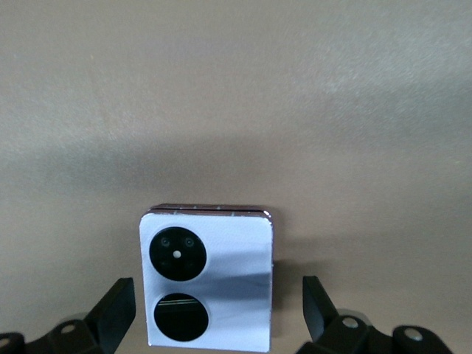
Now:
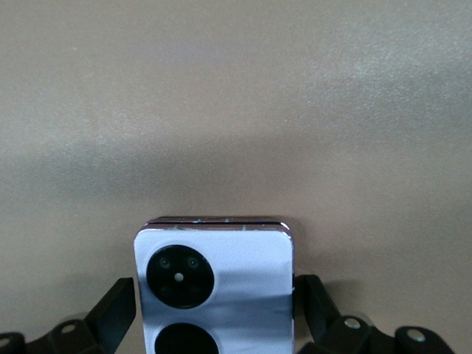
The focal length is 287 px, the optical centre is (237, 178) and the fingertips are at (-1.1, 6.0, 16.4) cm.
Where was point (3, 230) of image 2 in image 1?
[20, 212]
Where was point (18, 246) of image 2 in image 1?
[33, 227]
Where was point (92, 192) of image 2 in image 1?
[102, 181]
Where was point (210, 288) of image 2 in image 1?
[203, 264]
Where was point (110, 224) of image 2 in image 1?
[117, 209]
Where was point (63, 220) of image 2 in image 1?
[75, 205]
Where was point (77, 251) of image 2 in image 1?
[87, 232]
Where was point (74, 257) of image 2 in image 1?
[84, 237]
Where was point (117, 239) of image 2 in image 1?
[123, 222]
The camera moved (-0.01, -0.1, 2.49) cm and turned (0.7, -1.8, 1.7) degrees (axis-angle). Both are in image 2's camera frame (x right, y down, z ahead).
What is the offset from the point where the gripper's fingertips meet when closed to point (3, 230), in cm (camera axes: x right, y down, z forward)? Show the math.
Same point in image 1: (20, 212)
Lens distortion: small
Corrected for the turn = (20, 212) rotated by (-0.7, 1.8, -1.7) degrees = (35, 221)
Parallax in x = 35 - 3 = 32 px
Pixels from centre = 35 - 237 = -202 px
Depth = (focal length × move right - pixels from centre × move ahead) / parallax = (287 × (-0.01) - (-202) × 2.49) / 32 = (-2.87 - (-502.98)) / 32 = 500.11 / 32 = 15.6 cm
Right of the camera ≈ -12.9 cm
Down from the camera ≈ 2.9 cm
Offset = (right, down, depth) - fingertips = (-12.9, 2.9, 15.6) - (-1.1, 6.0, 16.4) = (-11.8, -3.1, -0.8) cm
If I closed now, would that point be between the fingertips? no
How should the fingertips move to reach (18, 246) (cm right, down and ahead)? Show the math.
Same point in image 1: (33, 227)
Lens distortion: small
Corrected for the turn = (33, 227) rotated by (-0.7, 1.8, -1.7) degrees = (47, 235)
Parallax in x = 47 - 18 = 29 px
Pixels from centre = 47 - 237 = -190 px
Depth = (focal length × move right - pixels from centre × move ahead) / parallax = (287 × (-0.01) - (-190) × 2.49) / 29 = (-2.87 - (-473.1)) / 29 = 470.23 / 29 = 16.2 cm
Right of the camera ≈ -12.6 cm
Down from the camera ≈ 3.9 cm
Offset = (right, down, depth) - fingertips = (-12.6, 3.9, 16.2) - (-1.1, 6.0, 16.4) = (-11.5, -2.1, -0.2) cm
If I closed now, would that point be between the fingertips? no
